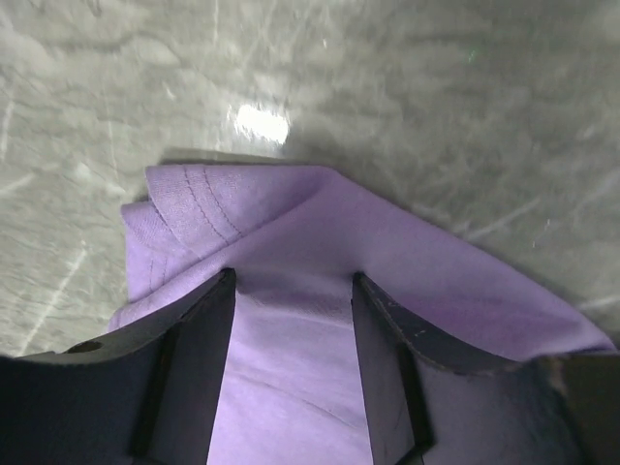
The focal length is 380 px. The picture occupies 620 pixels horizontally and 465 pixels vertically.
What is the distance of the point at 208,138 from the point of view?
0.135 meters

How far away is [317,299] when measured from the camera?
15.6cm

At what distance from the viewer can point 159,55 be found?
0.405 feet

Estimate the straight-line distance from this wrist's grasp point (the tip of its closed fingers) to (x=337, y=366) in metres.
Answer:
0.053

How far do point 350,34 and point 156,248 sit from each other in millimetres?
113

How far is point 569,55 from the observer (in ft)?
0.324

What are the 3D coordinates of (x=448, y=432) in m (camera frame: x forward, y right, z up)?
(0.056, 0.021, -0.030)

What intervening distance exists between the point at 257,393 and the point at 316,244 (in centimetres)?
10.6

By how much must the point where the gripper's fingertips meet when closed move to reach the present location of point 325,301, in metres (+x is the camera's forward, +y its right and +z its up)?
(0.006, 0.013, -0.010)

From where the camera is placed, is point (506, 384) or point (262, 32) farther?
point (262, 32)

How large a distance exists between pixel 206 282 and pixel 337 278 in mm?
50

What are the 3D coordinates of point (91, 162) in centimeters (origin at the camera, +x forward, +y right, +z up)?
(15.2, -8.8, 2.9)

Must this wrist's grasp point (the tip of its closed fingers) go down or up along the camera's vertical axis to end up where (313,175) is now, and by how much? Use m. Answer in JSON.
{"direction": "up", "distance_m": 0.038}

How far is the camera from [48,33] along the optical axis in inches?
5.03

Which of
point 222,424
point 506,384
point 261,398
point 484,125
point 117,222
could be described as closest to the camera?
point 506,384

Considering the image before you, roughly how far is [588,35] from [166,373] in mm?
130

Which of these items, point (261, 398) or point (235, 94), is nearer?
point (235, 94)

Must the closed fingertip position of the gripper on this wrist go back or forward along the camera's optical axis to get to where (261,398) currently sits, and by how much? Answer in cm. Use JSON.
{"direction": "forward", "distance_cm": 5.5}

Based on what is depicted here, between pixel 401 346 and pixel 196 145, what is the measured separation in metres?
0.101

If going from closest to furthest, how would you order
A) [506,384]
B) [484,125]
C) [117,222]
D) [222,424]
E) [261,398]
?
[506,384], [484,125], [117,222], [261,398], [222,424]

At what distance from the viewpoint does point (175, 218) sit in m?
0.149

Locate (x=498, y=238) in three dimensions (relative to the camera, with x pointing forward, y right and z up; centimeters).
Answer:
(13.0, 6.5, -0.1)

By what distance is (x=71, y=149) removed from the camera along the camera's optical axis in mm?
151

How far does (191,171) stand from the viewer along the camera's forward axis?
0.140 m

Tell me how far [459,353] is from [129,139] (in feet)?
0.437

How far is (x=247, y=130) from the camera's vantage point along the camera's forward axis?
13.0 cm

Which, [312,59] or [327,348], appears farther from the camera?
[327,348]
